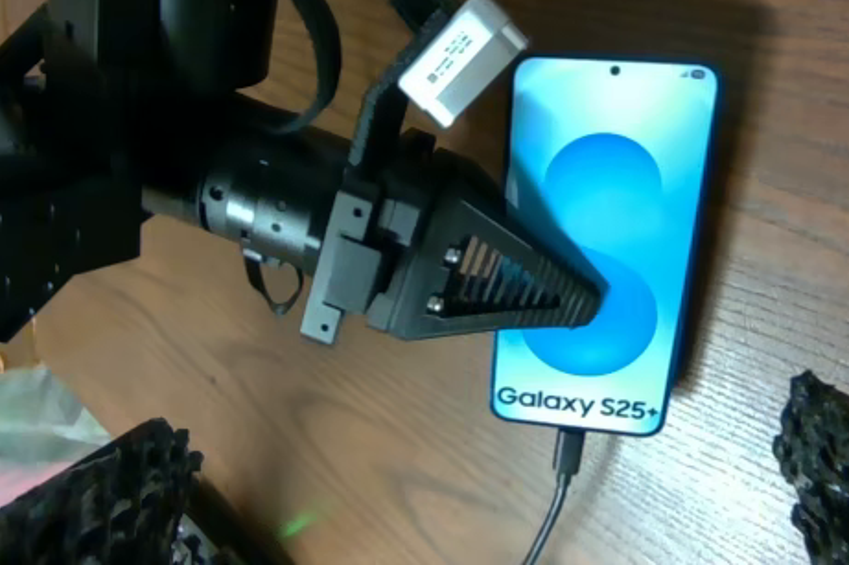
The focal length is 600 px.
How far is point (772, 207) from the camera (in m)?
0.23
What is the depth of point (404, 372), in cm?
37.9
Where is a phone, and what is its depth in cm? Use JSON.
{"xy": [608, 115], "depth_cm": 22.3}
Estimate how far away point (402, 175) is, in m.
0.21
